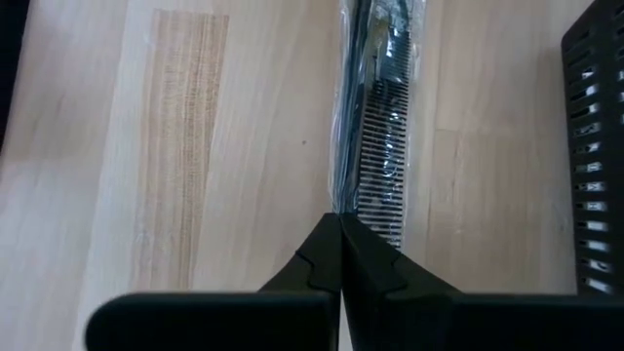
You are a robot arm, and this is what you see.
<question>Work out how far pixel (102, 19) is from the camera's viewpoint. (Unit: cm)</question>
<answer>13.6</answer>
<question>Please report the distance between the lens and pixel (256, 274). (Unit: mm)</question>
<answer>125</answer>
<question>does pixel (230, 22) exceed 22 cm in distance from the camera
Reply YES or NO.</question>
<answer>NO</answer>
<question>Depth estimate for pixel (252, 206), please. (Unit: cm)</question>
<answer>12.7</answer>
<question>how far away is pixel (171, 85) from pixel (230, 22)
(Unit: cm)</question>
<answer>3.7</answer>
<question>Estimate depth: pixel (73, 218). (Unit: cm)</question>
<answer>12.9</answer>
